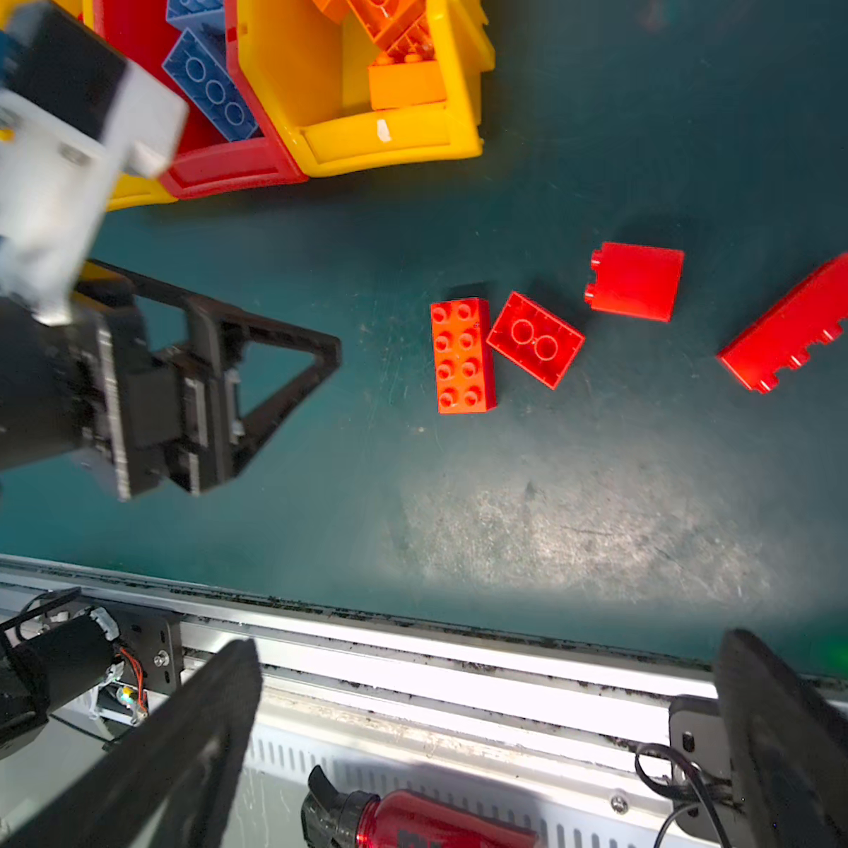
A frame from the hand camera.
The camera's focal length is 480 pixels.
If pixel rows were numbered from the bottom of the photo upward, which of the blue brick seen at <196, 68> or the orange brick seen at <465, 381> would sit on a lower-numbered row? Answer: the orange brick
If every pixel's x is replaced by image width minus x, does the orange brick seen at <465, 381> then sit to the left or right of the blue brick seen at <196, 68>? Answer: left
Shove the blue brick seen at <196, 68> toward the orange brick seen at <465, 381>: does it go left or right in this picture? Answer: right
